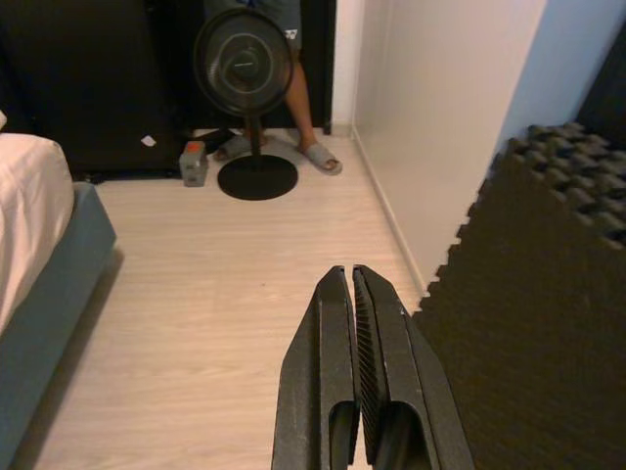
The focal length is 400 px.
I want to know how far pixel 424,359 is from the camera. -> 7.6 centimetres
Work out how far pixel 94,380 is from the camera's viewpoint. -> 93.0 centimetres
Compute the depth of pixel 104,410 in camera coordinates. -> 87.9 centimetres
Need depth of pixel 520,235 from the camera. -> 63.3 centimetres
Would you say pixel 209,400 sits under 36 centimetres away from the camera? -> no
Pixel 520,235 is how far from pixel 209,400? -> 72.9 centimetres
